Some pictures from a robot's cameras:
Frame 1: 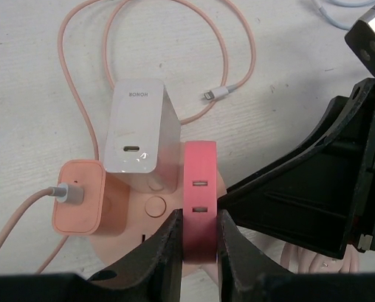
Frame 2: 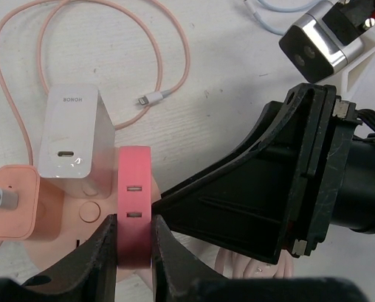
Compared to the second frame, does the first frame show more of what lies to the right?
no
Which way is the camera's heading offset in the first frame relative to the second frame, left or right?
left
